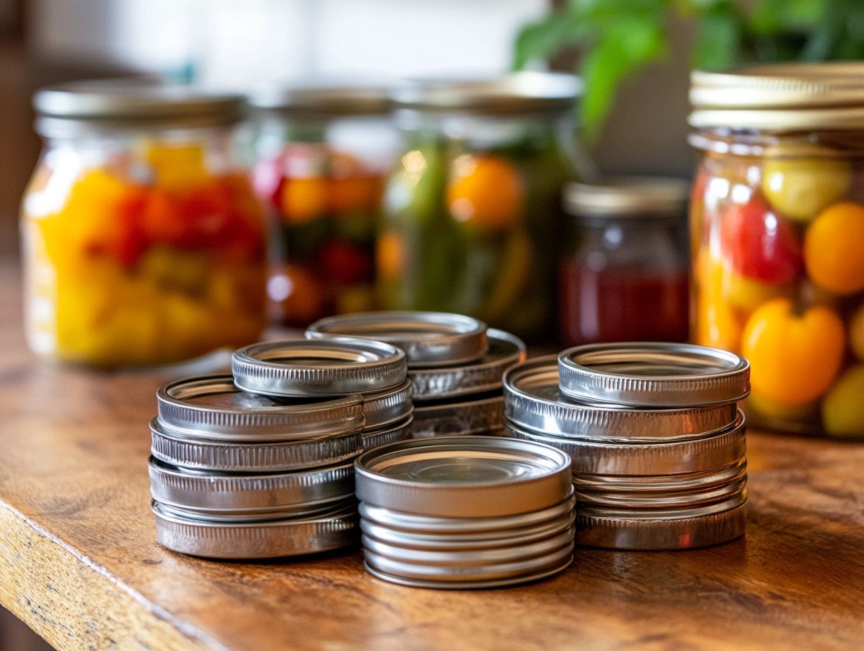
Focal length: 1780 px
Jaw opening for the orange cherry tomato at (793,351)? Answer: about 4.0 centimetres
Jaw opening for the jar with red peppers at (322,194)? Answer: about 6.4 centimetres
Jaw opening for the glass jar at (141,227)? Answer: about 11.2 centimetres
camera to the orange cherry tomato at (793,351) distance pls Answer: about 69.2 centimetres
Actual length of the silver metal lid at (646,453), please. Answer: about 8.0 centimetres
